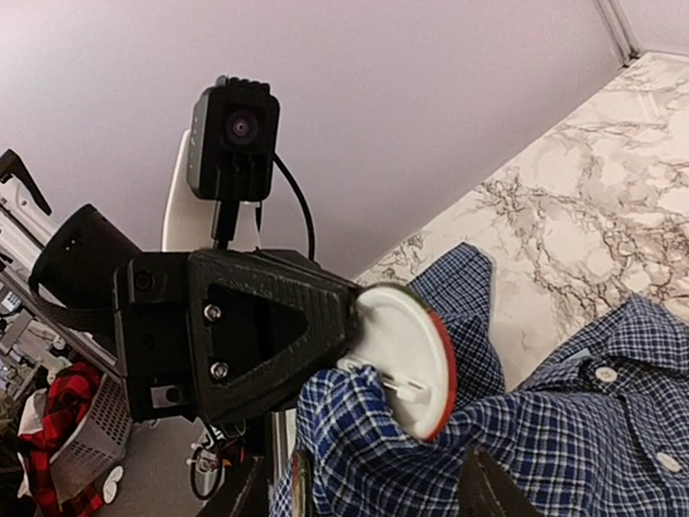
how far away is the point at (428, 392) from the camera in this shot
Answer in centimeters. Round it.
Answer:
10 centimeters
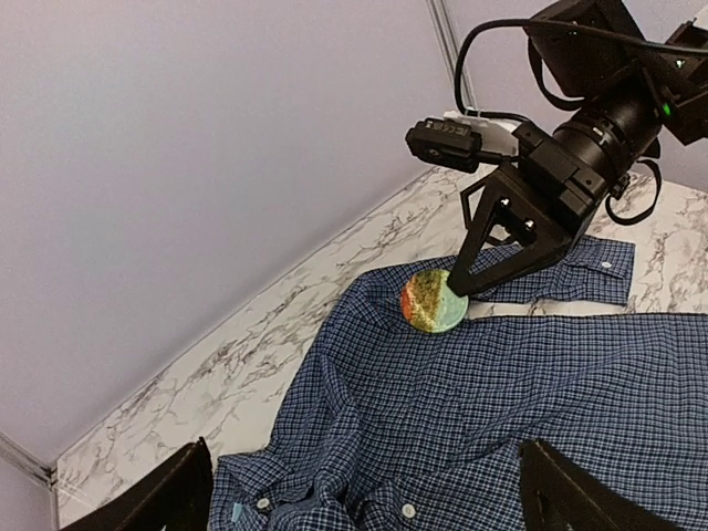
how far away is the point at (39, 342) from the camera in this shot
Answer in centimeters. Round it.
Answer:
44 centimeters
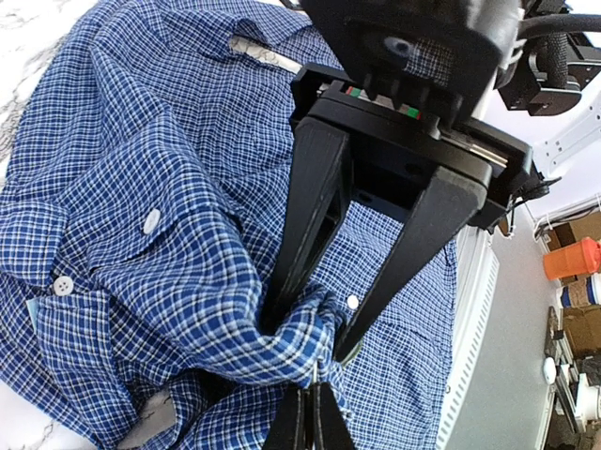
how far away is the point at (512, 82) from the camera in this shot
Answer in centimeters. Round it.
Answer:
15 centimeters
